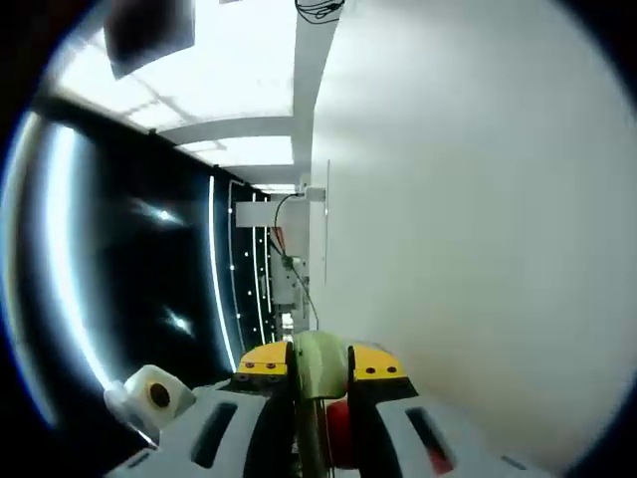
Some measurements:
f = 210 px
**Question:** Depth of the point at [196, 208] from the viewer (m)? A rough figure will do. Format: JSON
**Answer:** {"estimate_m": 3.43}

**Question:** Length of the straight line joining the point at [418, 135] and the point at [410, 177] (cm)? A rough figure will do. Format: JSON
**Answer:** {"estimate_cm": 3}

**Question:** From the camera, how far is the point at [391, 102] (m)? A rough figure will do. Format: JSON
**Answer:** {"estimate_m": 0.13}

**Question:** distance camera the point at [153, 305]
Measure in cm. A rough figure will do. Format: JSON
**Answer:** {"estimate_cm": 217}

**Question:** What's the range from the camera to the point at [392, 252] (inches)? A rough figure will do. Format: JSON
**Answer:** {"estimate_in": 6}

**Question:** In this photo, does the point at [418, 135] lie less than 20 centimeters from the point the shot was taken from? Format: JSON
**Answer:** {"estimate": true}

